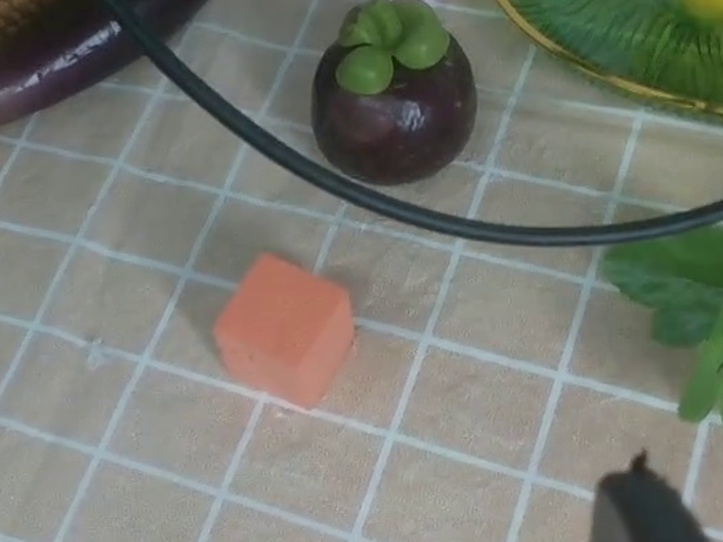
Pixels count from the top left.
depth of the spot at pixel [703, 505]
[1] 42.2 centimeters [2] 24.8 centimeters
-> 1
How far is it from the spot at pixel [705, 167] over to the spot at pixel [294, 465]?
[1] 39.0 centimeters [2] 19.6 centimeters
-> 2
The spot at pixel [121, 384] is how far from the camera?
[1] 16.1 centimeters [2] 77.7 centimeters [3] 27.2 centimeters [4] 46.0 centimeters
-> 4
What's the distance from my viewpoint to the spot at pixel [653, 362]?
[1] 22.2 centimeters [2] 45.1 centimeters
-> 2
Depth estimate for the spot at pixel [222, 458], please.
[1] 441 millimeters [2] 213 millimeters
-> 1
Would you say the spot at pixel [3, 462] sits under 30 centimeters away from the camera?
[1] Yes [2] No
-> 2
